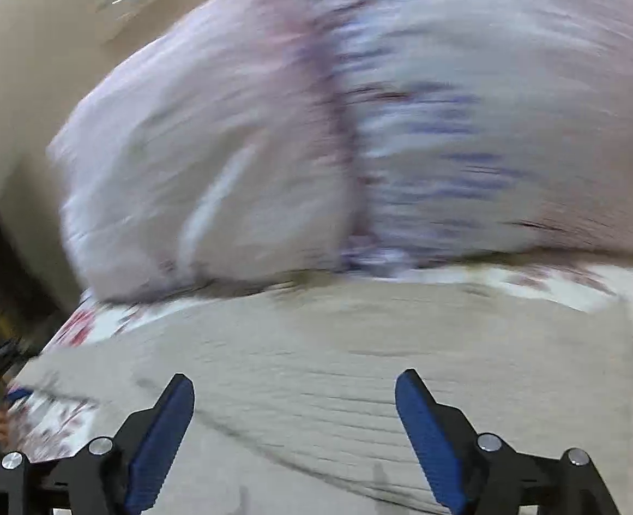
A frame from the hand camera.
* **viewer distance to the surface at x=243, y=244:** 0.356 m
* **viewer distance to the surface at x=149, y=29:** 0.503 m
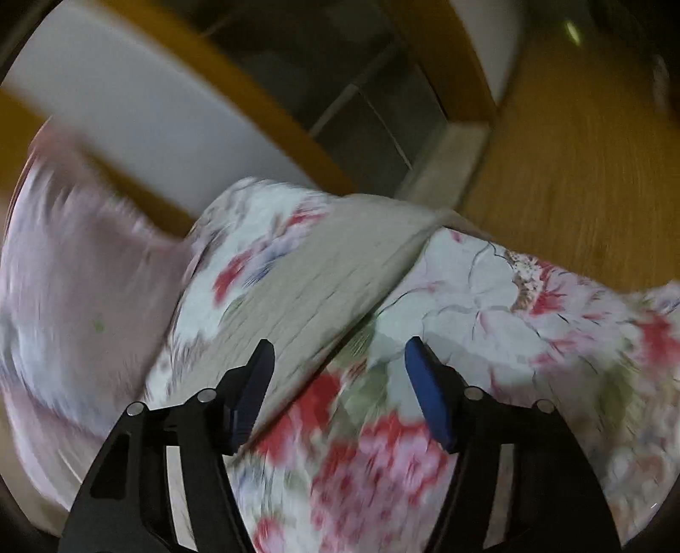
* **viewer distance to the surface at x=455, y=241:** 0.132 m
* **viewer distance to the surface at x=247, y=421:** 0.078 m
